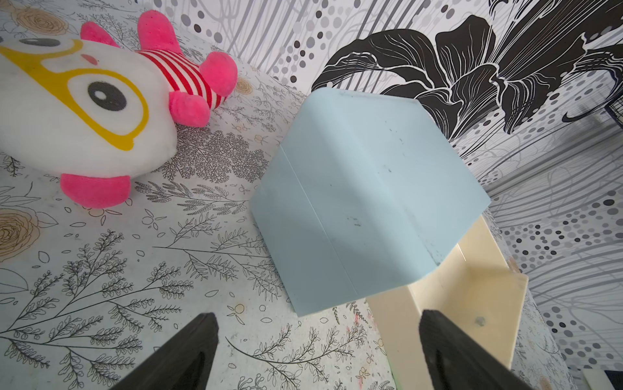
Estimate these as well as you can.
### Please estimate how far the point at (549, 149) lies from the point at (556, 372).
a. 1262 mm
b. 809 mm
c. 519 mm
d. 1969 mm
c.

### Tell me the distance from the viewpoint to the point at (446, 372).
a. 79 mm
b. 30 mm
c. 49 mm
a.

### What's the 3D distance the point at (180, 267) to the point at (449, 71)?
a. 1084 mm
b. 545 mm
b.

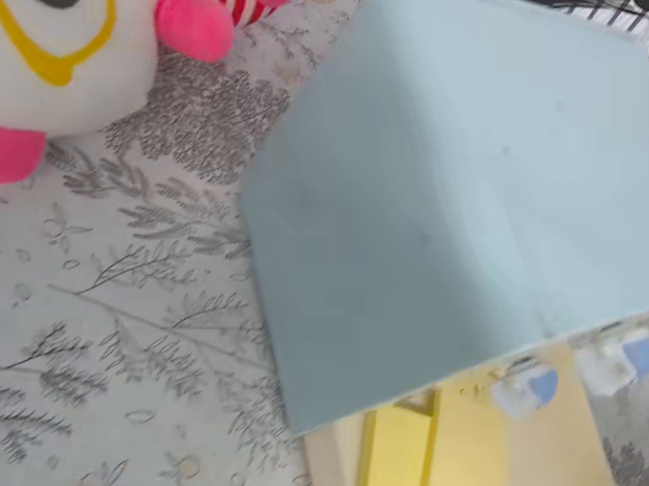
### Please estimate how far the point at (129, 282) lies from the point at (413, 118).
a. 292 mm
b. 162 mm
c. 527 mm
b.

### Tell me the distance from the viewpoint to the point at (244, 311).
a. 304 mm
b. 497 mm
a.

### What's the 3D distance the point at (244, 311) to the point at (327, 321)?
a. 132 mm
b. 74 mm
b.

